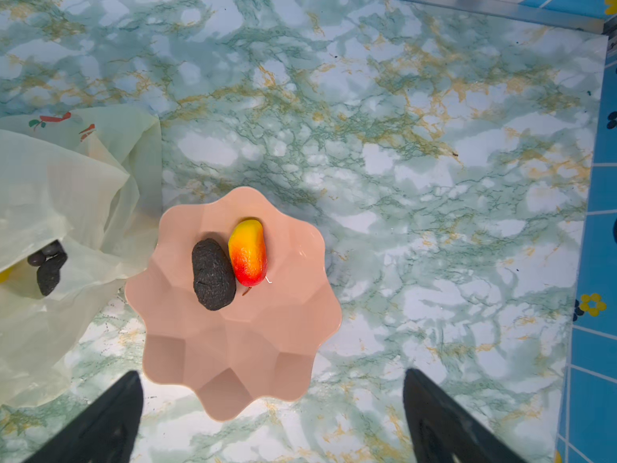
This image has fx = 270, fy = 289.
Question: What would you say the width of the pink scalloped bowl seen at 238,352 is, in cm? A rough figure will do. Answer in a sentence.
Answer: Width-wise, the pink scalloped bowl seen at 238,352 comes in at 23 cm.

